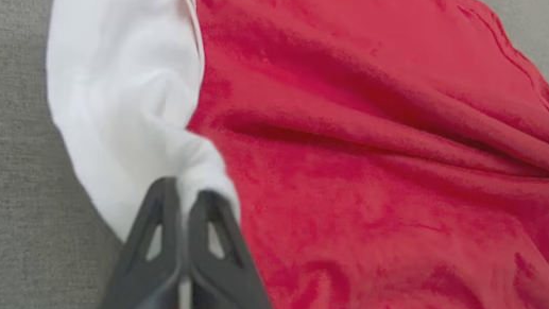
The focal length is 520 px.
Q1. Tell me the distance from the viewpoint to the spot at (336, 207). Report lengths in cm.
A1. 24.3 cm

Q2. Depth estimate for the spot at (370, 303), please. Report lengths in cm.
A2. 23.7 cm

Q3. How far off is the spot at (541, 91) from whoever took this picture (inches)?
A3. 16.5 in

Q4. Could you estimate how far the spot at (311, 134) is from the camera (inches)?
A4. 9.7 in

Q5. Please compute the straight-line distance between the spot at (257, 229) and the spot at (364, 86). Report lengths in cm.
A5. 9.5 cm

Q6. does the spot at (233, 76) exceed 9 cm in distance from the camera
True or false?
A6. True

